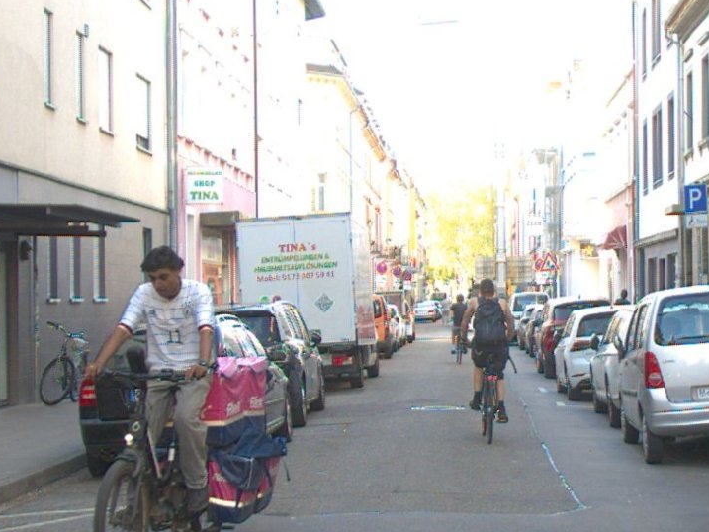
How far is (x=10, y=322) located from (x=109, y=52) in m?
7.52

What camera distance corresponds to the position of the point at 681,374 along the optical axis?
50.4ft

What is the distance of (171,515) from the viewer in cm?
992

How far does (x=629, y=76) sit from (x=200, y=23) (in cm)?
1915

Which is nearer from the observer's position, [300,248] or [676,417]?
[676,417]

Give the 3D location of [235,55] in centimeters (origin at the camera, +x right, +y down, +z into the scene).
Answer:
(-325, -556, 4496)

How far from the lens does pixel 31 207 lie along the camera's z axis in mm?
23865

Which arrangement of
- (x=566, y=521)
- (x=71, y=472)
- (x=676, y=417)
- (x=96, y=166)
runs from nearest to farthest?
(x=566, y=521), (x=676, y=417), (x=71, y=472), (x=96, y=166)

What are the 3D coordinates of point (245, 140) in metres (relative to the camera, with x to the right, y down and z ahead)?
(-3.14, -3.47, 47.30)

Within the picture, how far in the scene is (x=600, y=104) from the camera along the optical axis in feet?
209

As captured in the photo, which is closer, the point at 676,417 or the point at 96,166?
the point at 676,417

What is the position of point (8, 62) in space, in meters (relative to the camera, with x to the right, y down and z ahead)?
(-4.78, -2.69, 22.95)

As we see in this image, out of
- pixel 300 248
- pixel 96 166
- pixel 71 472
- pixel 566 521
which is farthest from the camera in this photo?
pixel 300 248

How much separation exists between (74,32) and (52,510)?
14.6 m

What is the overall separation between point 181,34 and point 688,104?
12780 millimetres

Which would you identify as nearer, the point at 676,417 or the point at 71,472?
the point at 676,417

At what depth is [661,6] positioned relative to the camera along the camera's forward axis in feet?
144

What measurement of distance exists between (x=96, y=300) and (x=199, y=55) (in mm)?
12254

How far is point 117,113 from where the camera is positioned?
1175 inches

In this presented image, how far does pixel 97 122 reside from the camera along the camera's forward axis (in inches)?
1115

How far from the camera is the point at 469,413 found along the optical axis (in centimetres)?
2232

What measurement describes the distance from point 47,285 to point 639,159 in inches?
1155

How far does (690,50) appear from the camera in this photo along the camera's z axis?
38.6 m
